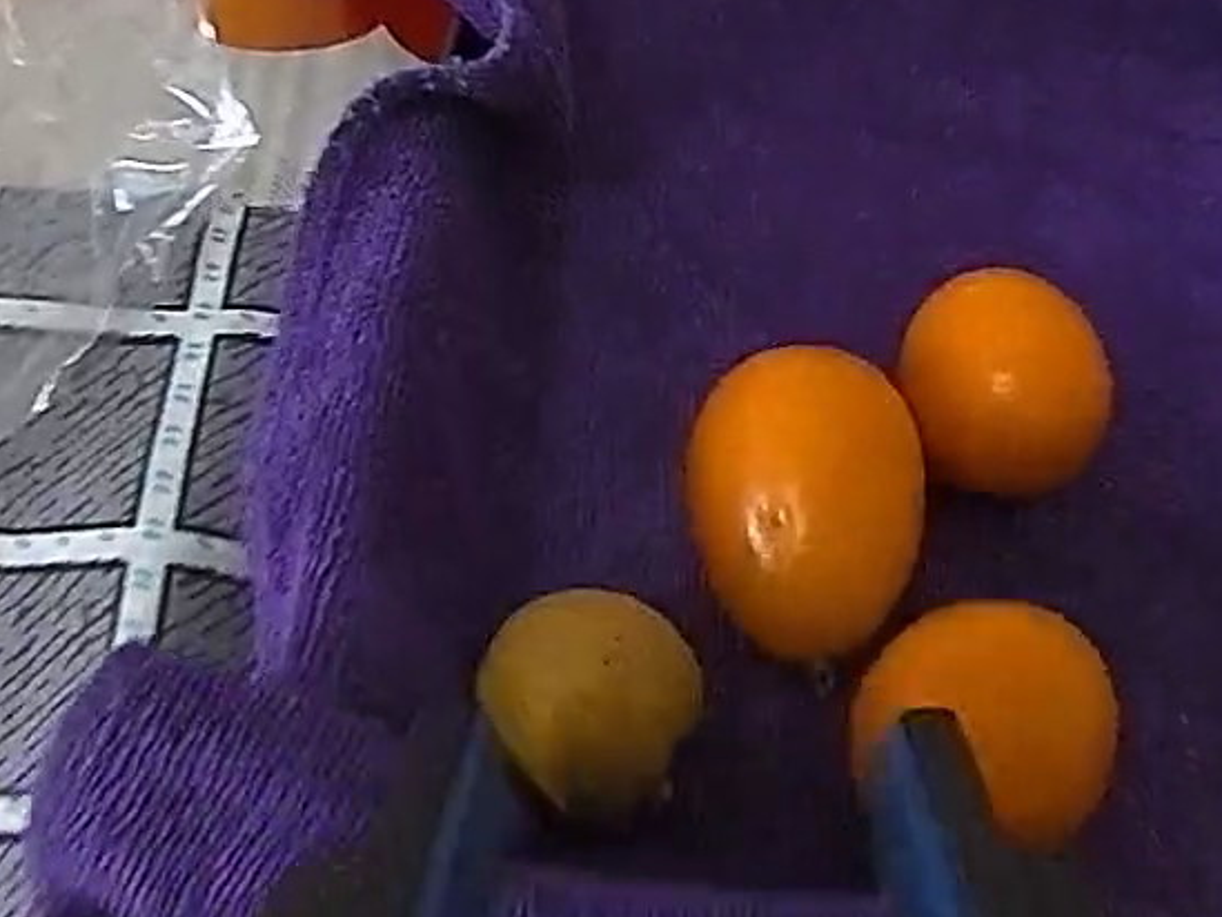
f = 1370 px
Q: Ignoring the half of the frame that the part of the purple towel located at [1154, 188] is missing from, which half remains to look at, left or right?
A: right
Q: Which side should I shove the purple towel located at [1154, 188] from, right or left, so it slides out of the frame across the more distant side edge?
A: right
